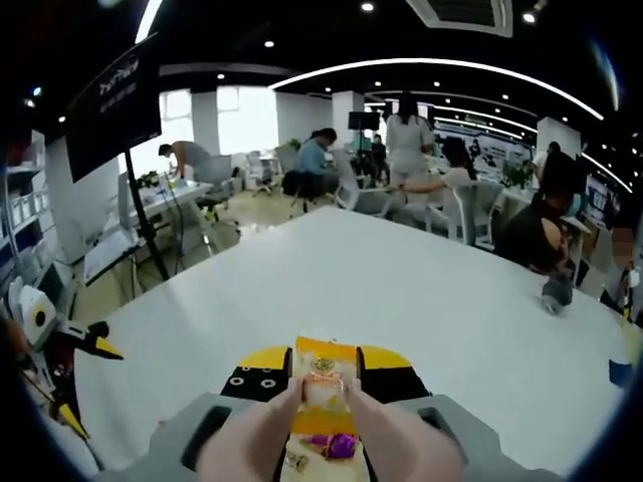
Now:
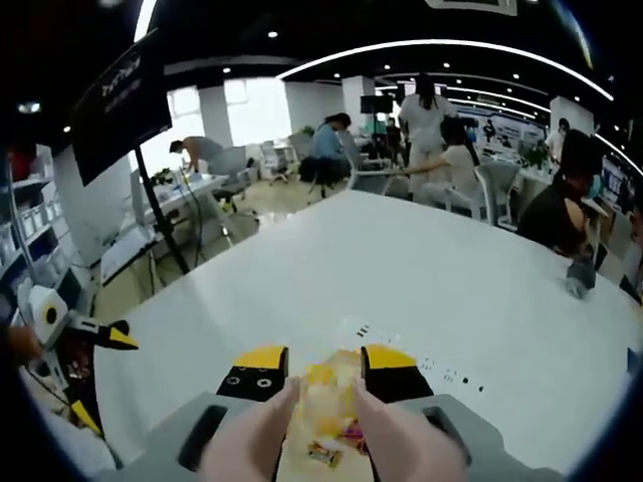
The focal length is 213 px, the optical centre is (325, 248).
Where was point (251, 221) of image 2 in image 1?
[233, 231]
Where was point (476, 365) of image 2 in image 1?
[442, 379]
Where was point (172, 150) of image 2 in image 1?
[160, 153]
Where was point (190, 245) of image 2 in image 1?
[171, 251]
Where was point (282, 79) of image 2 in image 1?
[274, 90]
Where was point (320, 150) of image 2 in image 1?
[305, 164]
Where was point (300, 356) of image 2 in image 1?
hidden
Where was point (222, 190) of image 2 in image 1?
[206, 198]
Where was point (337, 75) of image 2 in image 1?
[327, 89]
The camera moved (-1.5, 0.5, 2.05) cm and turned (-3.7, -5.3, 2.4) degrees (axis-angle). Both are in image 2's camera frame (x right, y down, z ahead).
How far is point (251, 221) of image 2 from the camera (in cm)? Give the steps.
Same point in image 1: (233, 231)
Lens distortion: small
Corrected for the turn = (233, 231) rotated by (3.7, 5.3, -2.4) degrees = (254, 221)
Parallax in x = 254 - 251 = 3 px, too small to triangulate
Estimated depth: about 254.6 cm
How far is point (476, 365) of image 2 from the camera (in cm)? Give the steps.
Same point in image 1: (442, 379)
Lens distortion: too large to triangulate
Estimated depth: about 23.9 cm
